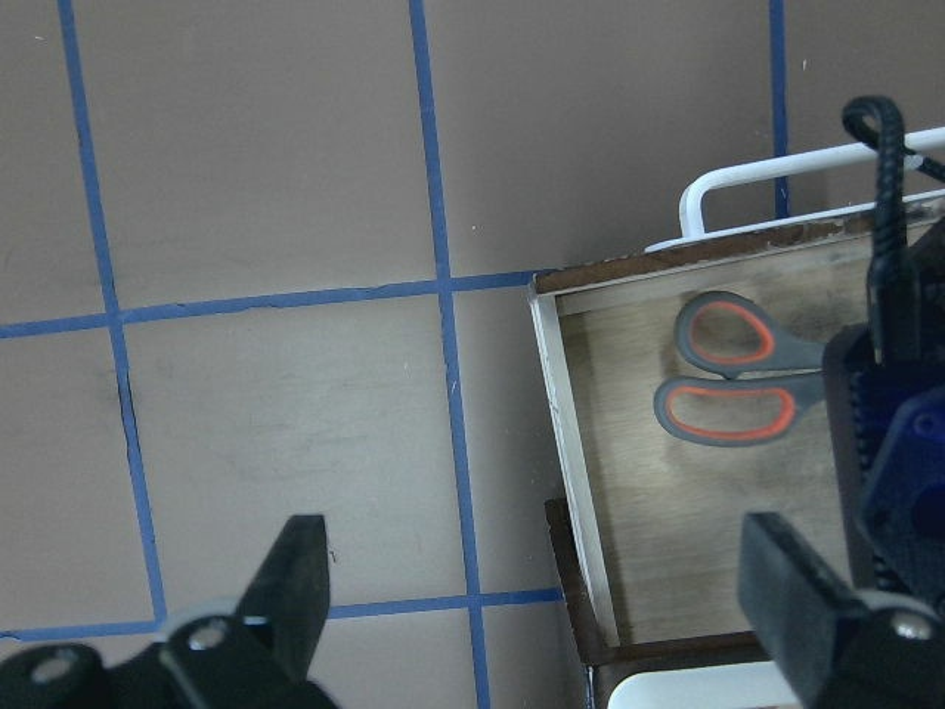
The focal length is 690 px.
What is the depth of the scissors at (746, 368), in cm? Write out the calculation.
Physical size ≈ 7.6 cm
Edges: (724, 445), (763, 310)
Size in pixels = sqrt((763 - 724)^2 + (445 - 310)^2) = 141 px
Depth = focal length * physical size / size in pixels = 690 * 7.6 / 141 = 37.2 cm
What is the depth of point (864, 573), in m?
0.21
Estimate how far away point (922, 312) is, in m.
0.24
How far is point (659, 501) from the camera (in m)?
0.38
